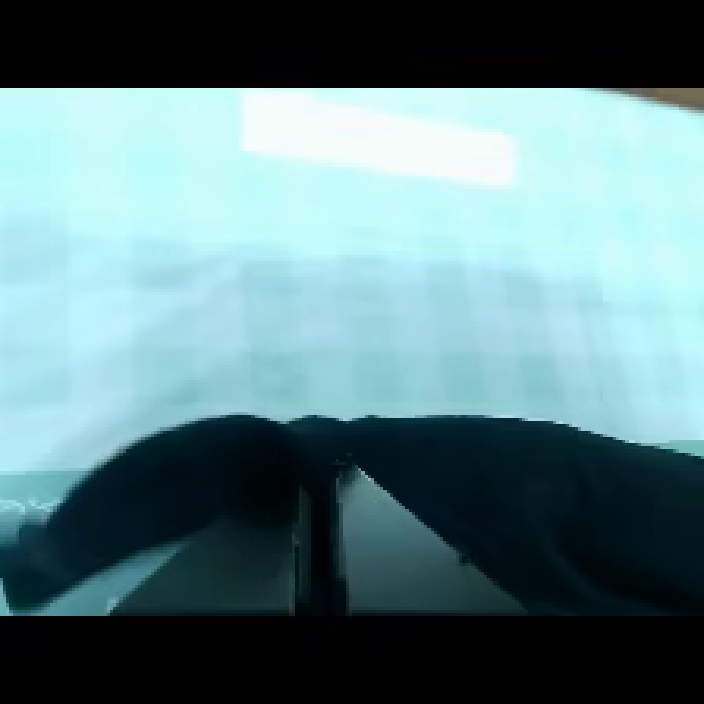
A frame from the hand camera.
- Where along the depth axis is point column 202, row 319, counting from the camera? Tell me briefly.
- Roughly 0.506 m from the viewpoint.
- From where this photo was taken, how far away is point column 42, row 419? Tell me briefly.
- 0.440 m, roughly.
- farther from camera: point column 174, row 388 or point column 432, row 331? Tell me briefly.
- Point column 432, row 331, by depth.
- Please tell me the depth of point column 671, row 209 as seen from the camera. Tell me briefly.
- About 0.763 m from the camera.
- From the viewpoint of this shot, is point column 281, row 155 under 0.29 m away? Yes or no?
- No
- Depth estimate for point column 435, row 196, please. Tell me briefly.
- 0.637 m, roughly.
